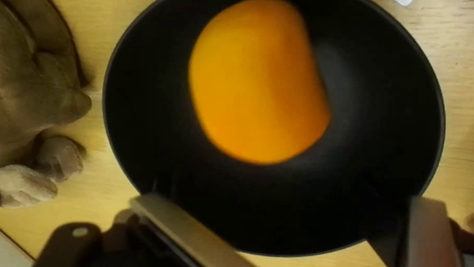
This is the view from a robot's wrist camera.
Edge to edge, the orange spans 5.8 cm.
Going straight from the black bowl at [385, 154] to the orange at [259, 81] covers 10.0 cm.
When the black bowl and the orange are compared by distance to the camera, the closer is the orange.
